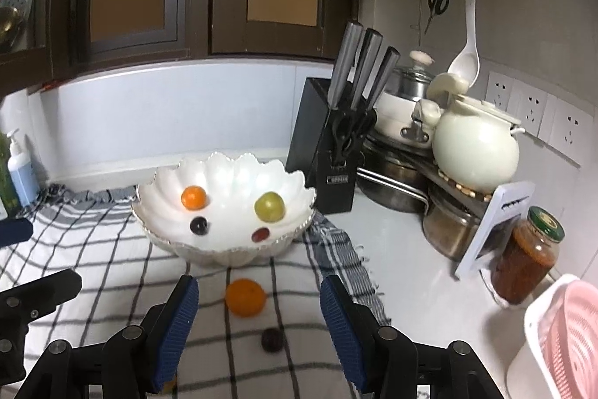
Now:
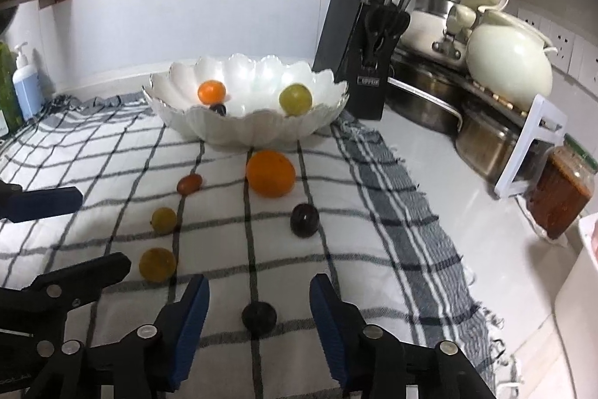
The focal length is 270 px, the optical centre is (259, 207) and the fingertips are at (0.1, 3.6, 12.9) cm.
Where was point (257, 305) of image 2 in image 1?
out of view
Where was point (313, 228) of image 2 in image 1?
[279, 345]
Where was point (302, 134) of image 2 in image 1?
[275, 253]
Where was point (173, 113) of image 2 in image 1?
[160, 242]
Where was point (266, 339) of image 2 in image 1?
out of view
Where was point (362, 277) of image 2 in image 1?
[318, 381]
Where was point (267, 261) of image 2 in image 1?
[244, 373]
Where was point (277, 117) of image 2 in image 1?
[249, 252]
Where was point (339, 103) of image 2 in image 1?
[308, 217]
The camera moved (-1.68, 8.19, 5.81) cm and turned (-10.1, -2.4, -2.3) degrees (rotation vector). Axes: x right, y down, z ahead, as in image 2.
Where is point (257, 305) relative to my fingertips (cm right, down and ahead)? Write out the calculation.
Same point in image 1: out of view, so can't triangulate
Depth ≈ 16.5 cm
Right of the camera ≈ -0.2 cm
Down from the camera ≈ 6.2 cm
Offset = (right, down, depth) − fingertips = (-0.2, 6.2, 16.5) − (0.1, 3.6, 12.9) = (-0.3, 2.6, 3.6) cm
Between the fingers? no
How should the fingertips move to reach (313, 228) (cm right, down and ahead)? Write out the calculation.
Same point in image 1: (279, 345)
Lens distortion: too large to triangulate
Depth ≈ 21.4 cm
Right of the camera = (x − centre x) × depth ÷ focal length = (313 − 259) × 21.4 ÷ 270 = 4.3 cm
Down from the camera = (y − centre y) × depth ÷ focal length = (228 − 207) × 21.4 ÷ 270 = 1.7 cm
Offset = (right, down, depth) − fingertips = (4.3, 1.7, 21.4) − (0.1, 3.6, 12.9) = (4.2, -1.9, 8.5) cm
Between the fingers? no
